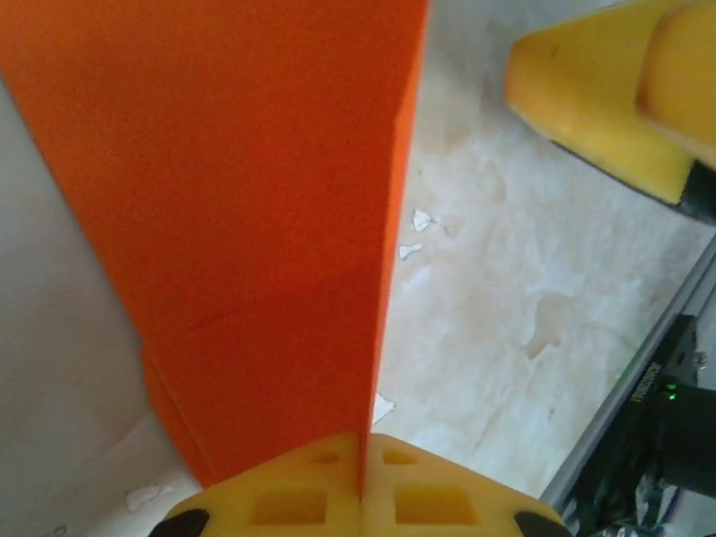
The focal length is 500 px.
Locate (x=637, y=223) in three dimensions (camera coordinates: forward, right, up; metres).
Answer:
(0.285, 0.162, 0.026)

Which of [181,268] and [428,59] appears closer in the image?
[181,268]

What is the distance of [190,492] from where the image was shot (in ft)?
0.34

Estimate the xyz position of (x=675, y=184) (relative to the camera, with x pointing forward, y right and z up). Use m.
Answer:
(0.134, 0.086, 0.023)

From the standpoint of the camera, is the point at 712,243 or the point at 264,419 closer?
the point at 264,419

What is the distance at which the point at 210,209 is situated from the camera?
0.312ft

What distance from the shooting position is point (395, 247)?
14.3 centimetres

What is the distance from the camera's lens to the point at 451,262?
0.531 ft

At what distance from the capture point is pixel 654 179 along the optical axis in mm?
134

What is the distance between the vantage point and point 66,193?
8.3cm

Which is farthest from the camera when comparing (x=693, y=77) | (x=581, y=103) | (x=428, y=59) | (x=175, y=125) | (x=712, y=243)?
(x=712, y=243)

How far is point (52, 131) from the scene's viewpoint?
0.08 m

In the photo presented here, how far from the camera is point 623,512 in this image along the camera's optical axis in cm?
27.0

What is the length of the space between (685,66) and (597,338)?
0.21 meters

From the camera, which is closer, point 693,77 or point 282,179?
point 693,77

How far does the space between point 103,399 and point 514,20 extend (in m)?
0.18

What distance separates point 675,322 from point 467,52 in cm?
29.4

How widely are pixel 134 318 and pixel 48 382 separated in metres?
0.02

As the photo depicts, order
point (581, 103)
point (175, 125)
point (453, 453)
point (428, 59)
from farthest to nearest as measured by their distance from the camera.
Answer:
point (453, 453) > point (428, 59) > point (581, 103) > point (175, 125)

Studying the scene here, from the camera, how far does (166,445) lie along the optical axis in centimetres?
9.9

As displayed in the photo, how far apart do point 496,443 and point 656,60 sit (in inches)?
6.07

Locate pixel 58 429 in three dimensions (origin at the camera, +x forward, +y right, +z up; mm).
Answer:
(85, -52, -28)
